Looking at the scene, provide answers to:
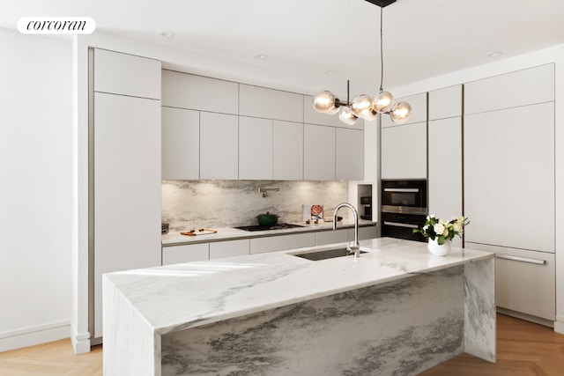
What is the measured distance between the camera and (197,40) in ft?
11.3

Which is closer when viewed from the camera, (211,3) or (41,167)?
(211,3)

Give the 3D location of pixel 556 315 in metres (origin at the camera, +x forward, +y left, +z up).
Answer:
(3.59, -2.66, -1.24)

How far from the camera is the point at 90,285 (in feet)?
10.6

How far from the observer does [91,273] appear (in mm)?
3230

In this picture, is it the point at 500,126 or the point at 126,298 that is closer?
the point at 126,298

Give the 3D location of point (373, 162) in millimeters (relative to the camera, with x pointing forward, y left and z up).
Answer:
(5293, -1303, 365)

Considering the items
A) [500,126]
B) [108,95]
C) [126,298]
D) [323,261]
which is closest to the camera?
[126,298]

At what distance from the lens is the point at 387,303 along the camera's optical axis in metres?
2.60

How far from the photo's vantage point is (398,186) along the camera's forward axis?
5.04 m

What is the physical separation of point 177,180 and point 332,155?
7.06ft

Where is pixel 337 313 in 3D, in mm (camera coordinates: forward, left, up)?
(2322, -345, -785)

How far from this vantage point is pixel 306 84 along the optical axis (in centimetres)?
459

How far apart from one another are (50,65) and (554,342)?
5250mm

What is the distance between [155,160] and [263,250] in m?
1.54

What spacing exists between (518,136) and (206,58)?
10.9ft

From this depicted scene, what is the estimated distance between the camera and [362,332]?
2.45 m

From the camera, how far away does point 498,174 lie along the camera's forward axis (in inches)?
157

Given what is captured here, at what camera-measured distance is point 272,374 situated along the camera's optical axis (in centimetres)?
205

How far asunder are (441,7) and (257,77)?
6.69 ft

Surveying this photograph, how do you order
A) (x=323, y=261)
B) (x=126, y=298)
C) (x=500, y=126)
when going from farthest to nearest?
(x=500, y=126) > (x=323, y=261) > (x=126, y=298)

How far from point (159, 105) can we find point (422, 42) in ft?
8.39

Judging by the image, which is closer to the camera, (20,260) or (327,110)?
(327,110)
